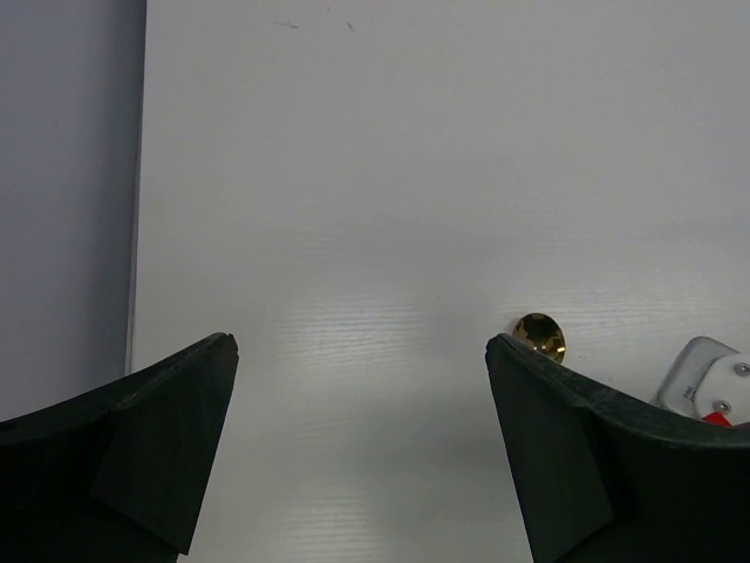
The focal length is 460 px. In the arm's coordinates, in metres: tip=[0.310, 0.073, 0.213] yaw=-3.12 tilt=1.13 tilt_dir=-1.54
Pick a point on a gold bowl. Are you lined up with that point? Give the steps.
Gold bowl: pixel (538, 336)
Where the gripper would land if lowered vertically: (374, 374)
Gap right in the image ≈ 0.119 m
Gap up in the image ≈ 0.024 m
Image right, in the arm's axes = (cos(yaw), sin(yaw)) = (cos(-3.12), sin(-3.12)) = (-1.000, -0.022)
Image up, in the arm's axes = (-sin(yaw), cos(yaw)) = (0.022, -1.000)
Move = gap right * image right + gap up * image up = 0.119 * (-1.000, -0.022) + 0.024 * (0.022, -1.000) = (-0.118, -0.027) m
Target = tip + move = (0.310, 0.073) + (-0.118, -0.027) = (0.192, 0.046) m
Length of the move = sqrt((-0.118)^2 + (-0.027)^2) = 0.121 m
Lined up (within 0.02 m)? 0.121 >= 0.02, so no
